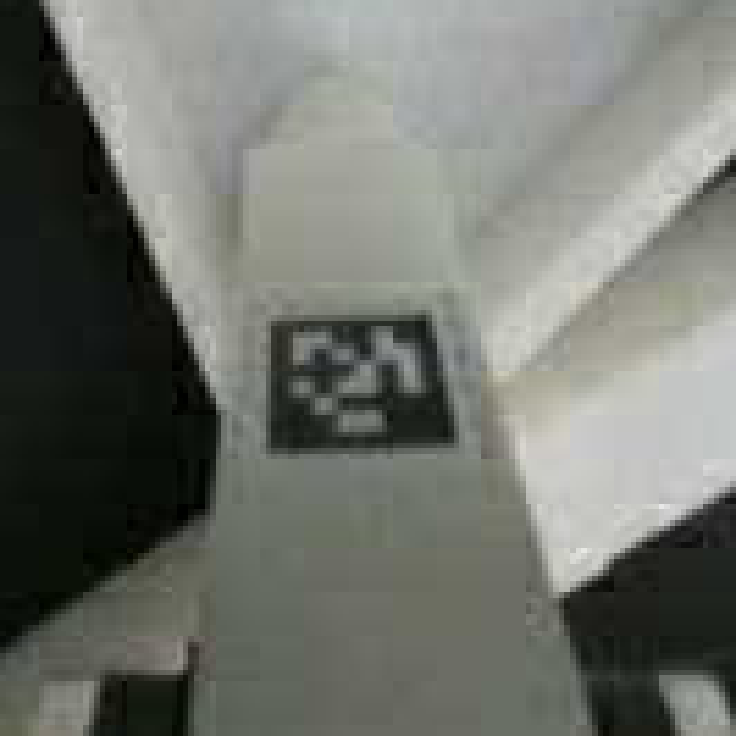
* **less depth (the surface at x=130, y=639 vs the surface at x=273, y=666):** The surface at x=273, y=666
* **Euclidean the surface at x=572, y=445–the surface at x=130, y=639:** 93 millimeters
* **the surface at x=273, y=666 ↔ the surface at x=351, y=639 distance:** 6 millimeters
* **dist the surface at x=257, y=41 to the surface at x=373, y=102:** 24 millimeters
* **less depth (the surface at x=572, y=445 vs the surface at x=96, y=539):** The surface at x=572, y=445
